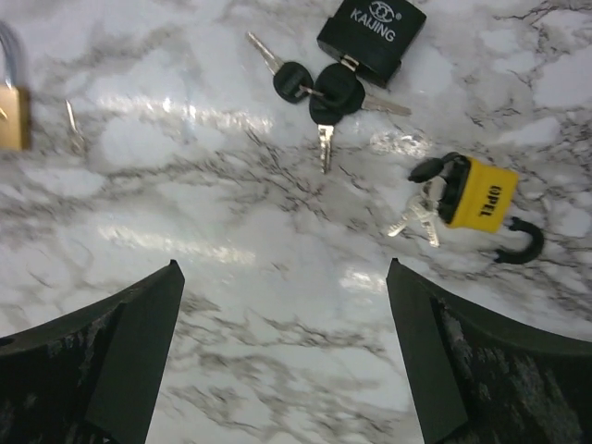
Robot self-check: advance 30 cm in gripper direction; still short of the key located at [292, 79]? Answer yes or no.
no
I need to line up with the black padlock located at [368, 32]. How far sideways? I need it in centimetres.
5.2 right
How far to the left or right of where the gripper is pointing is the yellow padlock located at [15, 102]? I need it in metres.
0.219 left
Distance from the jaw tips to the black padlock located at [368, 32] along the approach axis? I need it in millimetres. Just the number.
158
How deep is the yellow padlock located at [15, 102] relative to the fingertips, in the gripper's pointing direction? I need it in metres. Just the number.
0.180
